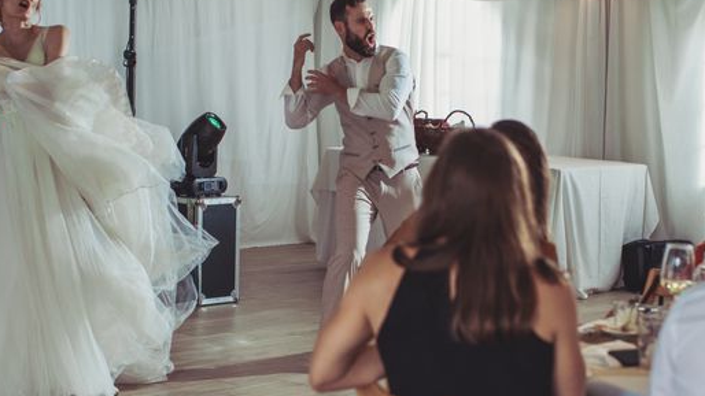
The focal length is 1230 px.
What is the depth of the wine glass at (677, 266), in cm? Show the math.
Opposite edges: (681, 243), (672, 297)
Actual span ≈ 12.7 cm
Span in pixels = √((681 − 672)² + (297 − 243)²) = 55 px
Depth = focal length × actual span ÷ span in pixels = 1230 × 12.7 ÷ 55 = 284.0 cm
